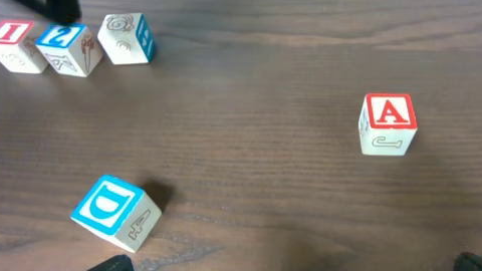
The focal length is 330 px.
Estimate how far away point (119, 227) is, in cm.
17.0
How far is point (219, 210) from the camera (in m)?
0.206
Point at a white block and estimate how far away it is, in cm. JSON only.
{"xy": [125, 35], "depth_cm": 25.2}
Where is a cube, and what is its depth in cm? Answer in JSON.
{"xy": [8, 42], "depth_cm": 25.1}
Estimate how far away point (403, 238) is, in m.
0.195
